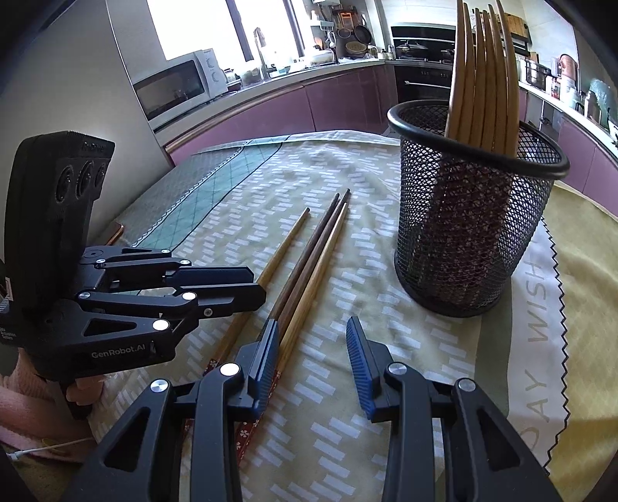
Input: I'd like the distance from the camera to the microwave located at column 178, row 89.
Output: 57.4 centimeters
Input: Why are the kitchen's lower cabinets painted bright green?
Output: They aren't green; the lower cabinets are purple.
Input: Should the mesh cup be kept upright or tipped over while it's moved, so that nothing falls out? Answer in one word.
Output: Upright
Input: The spot at column 293, row 124 and the spot at column 279, row 467: which one is nearer to the camera?
Output: the spot at column 279, row 467
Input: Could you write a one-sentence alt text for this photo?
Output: Black robotic grippers reach over a patterned tablecloth with wooden sticks lying on it and more standing in a black mesh cup, in a kitchen with purple cabinets.
Input: Of the spot at column 284, row 373 and the holder located at column 471, row 228, which one is farther from the camera?
Output: the spot at column 284, row 373
